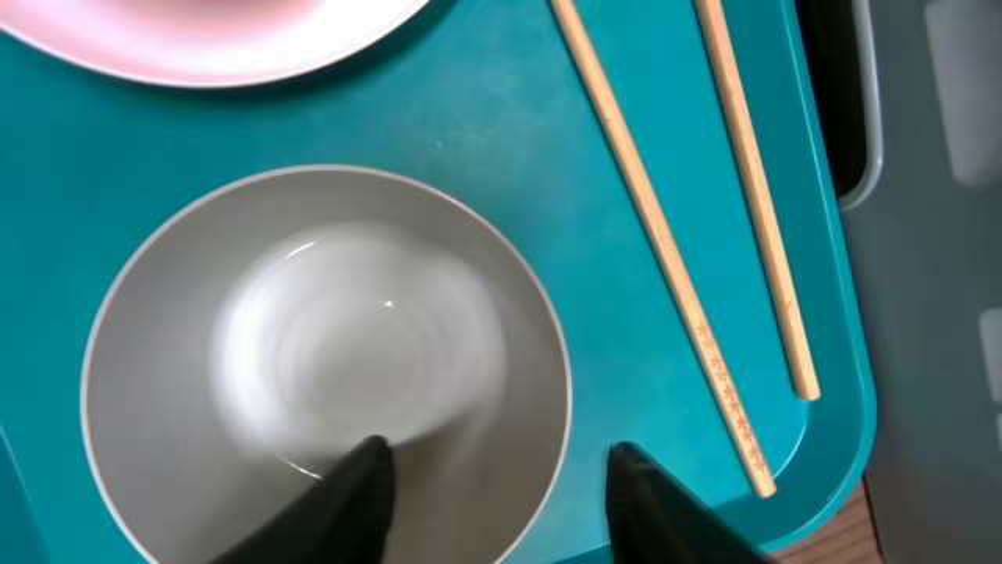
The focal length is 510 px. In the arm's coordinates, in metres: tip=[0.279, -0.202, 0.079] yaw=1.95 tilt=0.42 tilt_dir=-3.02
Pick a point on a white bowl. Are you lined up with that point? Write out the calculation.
White bowl: pixel (315, 328)
Going straight down, the gripper lands at: (473, 373)
Error right in the image ≈ -0.052 m
Error up in the image ≈ 0.014 m
Image right, in the arm's axes = (cos(yaw), sin(yaw)) = (cos(1.95), sin(1.95)) = (-0.370, 0.929)
Image up, in the arm's axes = (-sin(yaw), cos(yaw)) = (-0.929, -0.370)
Move = error right × image right + error up × image up = -0.052 × (-0.370, 0.929) + 0.014 × (-0.929, -0.370) = (0.006, -0.053) m
Goal = tip + move = (0.279, -0.202) + (0.006, -0.053) = (0.285, -0.255) m
Length of the move = √(0.006² + (-0.053)²) = 0.053 m
Lined up (within 0.02 m)? 0.053 ≥ 0.02, so no
